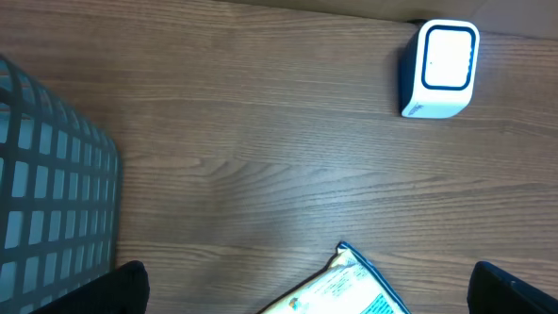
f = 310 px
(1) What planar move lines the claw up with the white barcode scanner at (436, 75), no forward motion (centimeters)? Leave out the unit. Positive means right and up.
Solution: [+18.4, +0.4]
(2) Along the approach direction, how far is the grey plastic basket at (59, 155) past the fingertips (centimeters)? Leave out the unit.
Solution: 17.5
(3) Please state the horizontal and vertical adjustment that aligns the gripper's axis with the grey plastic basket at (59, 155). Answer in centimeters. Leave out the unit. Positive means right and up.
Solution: [-21.5, -3.3]
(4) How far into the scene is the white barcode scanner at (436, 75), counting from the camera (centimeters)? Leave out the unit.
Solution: 42.1
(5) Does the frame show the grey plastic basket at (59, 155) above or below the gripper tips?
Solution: above
